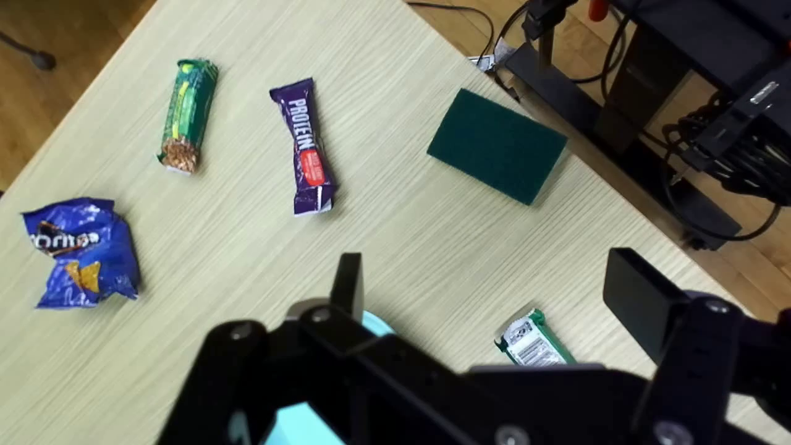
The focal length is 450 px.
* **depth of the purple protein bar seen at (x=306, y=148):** 45.3 centimeters
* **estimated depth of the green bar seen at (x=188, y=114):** 50.8 centimeters
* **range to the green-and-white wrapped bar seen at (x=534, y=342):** 38.1 centimeters
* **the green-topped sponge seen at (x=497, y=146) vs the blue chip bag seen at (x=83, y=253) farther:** the blue chip bag
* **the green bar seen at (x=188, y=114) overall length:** 13.0 centimeters
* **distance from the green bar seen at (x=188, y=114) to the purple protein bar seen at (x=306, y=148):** 16.1 centimeters
